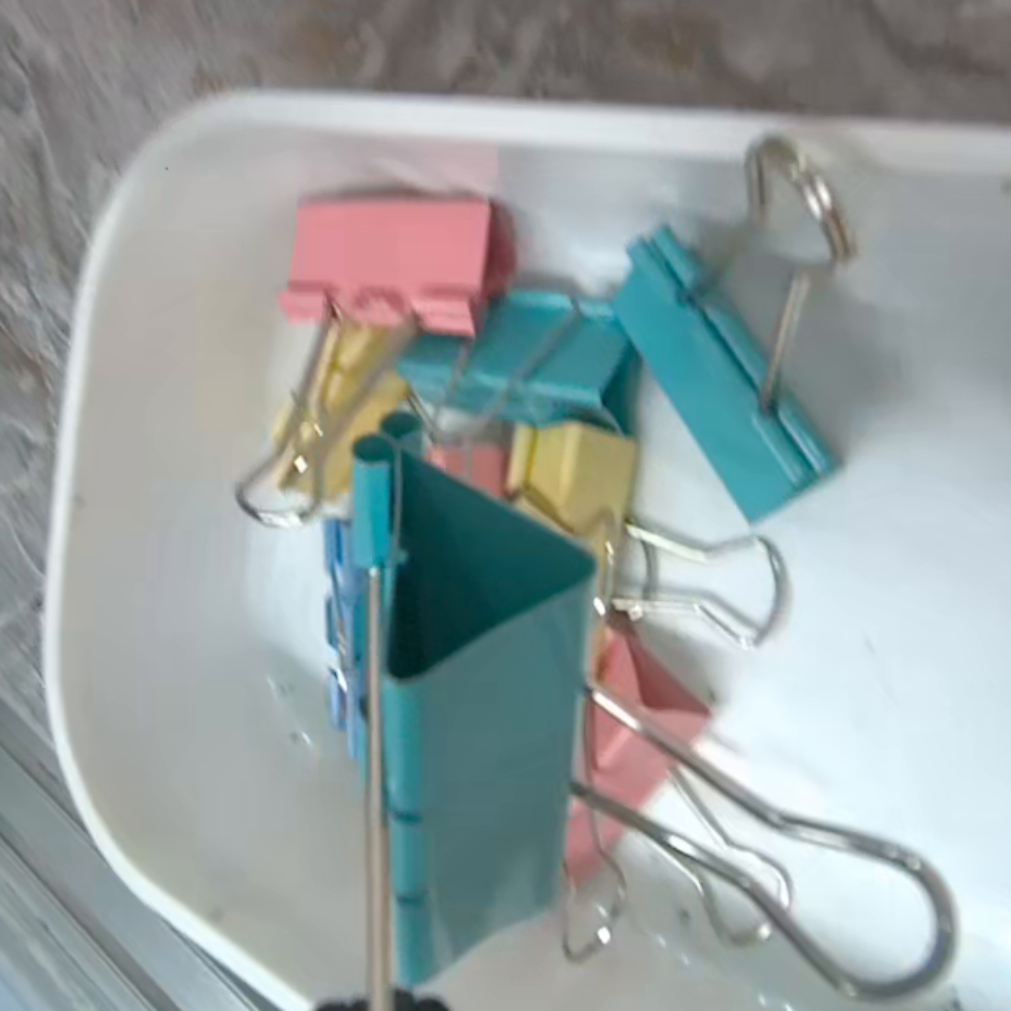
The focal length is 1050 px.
Question: If a visual-servo error is the pink binder clip at column 390, row 261's pixel position minus the teal clip at column 547, row 366's, does the x part of that error point right or left?
Answer: left

Question: In the camera image, which way does the gripper travel when it goes straight from the pink binder clip at column 390, row 261 over to the teal clip at column 547, row 366: left or right?
Answer: right

